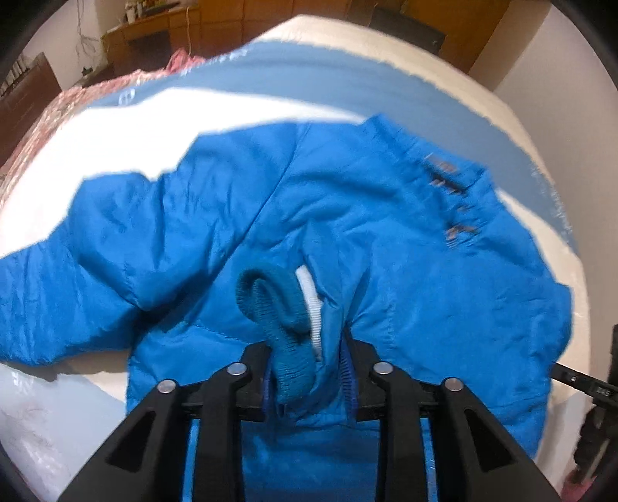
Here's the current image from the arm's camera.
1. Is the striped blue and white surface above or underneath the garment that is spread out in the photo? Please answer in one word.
Underneath
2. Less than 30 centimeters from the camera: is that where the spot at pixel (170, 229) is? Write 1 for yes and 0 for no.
1
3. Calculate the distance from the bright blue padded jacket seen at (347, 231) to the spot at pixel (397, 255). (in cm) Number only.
4
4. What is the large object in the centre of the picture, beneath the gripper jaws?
It is a bright blue jacket.
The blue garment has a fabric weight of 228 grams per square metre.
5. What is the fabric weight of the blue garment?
228 grams per square metre
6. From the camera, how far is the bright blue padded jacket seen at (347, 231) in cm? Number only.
17
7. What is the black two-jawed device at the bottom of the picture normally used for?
Gripping and picking up objects
